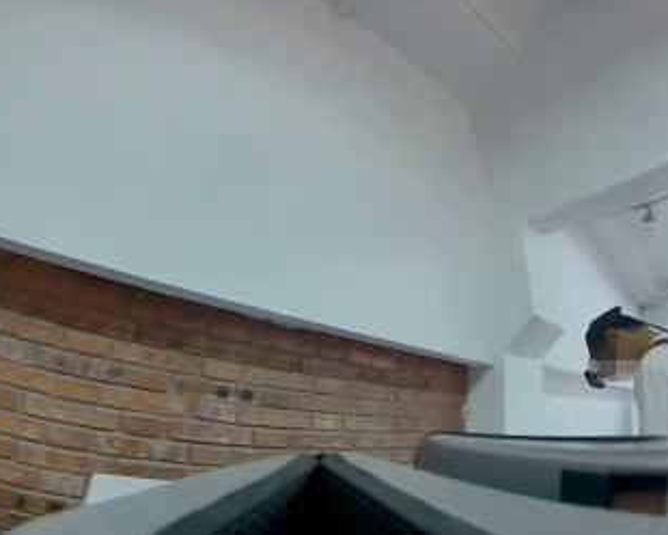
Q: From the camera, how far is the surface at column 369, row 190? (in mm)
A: 1220 mm.
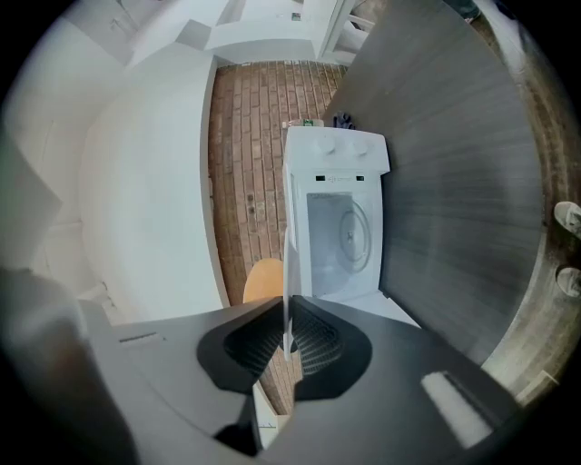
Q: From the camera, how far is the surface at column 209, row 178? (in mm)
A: 720 mm.
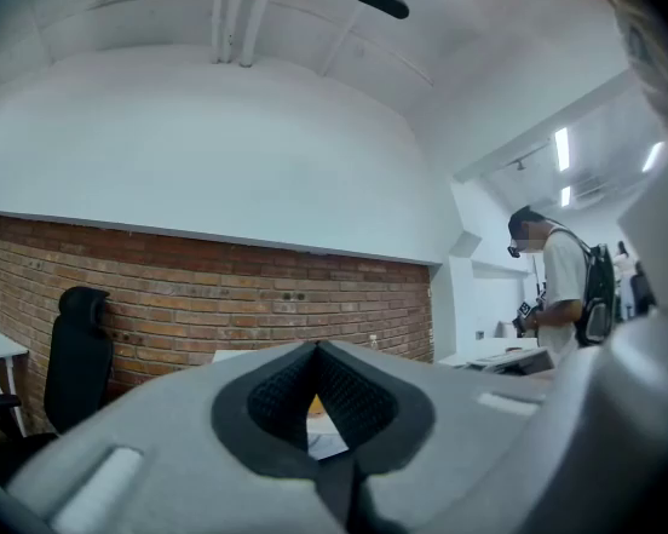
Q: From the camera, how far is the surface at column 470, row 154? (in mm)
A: 1169 mm.
